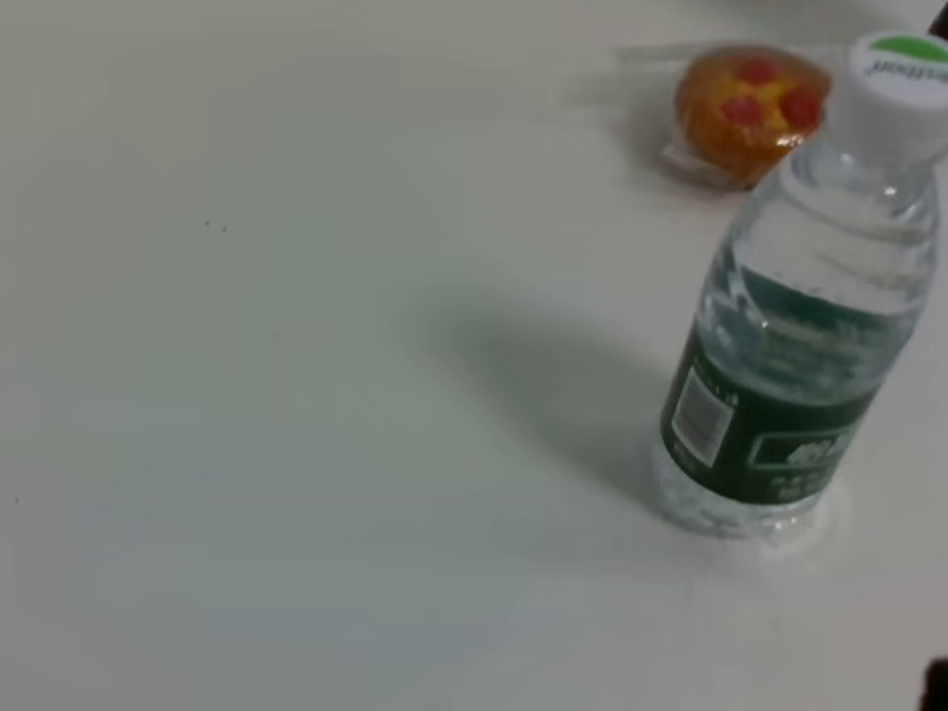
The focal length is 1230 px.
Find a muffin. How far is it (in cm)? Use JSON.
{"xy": [743, 104], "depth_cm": 50.6}
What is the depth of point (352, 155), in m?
0.55
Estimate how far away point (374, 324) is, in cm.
48.6
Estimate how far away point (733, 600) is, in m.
0.41
